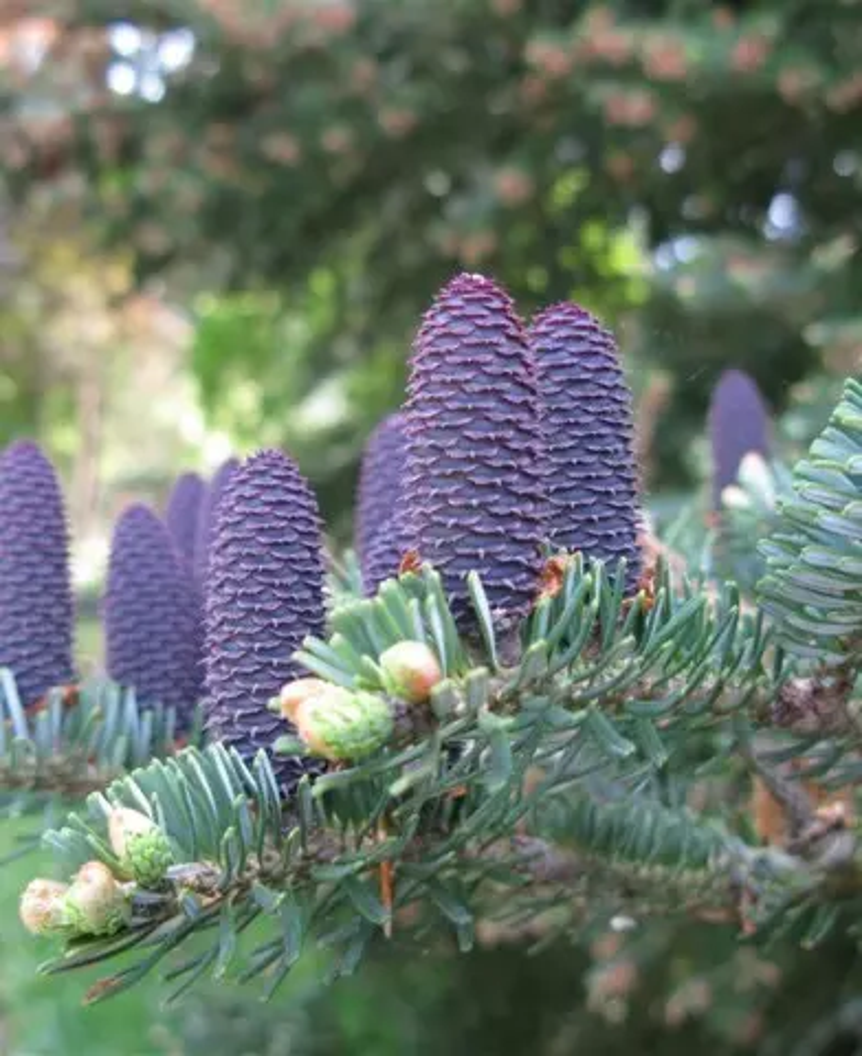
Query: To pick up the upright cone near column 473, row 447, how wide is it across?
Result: About 0.025 m, judging by the image.
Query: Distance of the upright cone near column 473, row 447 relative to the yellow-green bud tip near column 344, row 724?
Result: I'd say 0.068 m.
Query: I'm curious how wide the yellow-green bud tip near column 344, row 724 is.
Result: roughly 0.012 m
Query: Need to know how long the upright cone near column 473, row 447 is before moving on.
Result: 0.066 m end to end.
